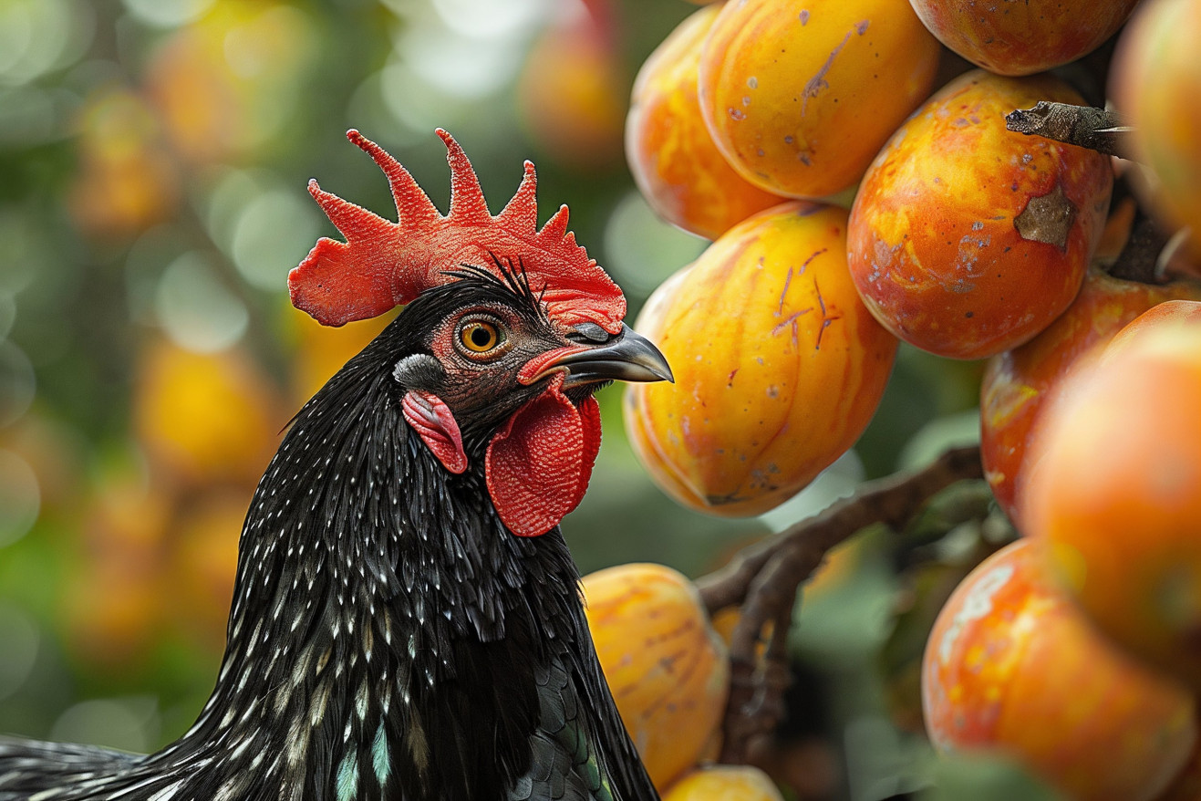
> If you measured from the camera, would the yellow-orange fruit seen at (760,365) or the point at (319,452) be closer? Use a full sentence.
Of the yellow-orange fruit seen at (760,365) and the point at (319,452), the shallower in depth is the yellow-orange fruit seen at (760,365).
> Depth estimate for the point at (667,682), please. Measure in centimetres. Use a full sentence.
The range from the camera to the point at (667,682) is 46.4 cm.
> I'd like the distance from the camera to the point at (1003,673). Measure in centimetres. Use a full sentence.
From the viewpoint of this photo, the point at (1003,673) is 33.6 cm away.
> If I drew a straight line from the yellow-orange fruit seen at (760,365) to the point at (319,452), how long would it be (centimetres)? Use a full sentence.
The segment joining the yellow-orange fruit seen at (760,365) and the point at (319,452) has a length of 14.6 cm.
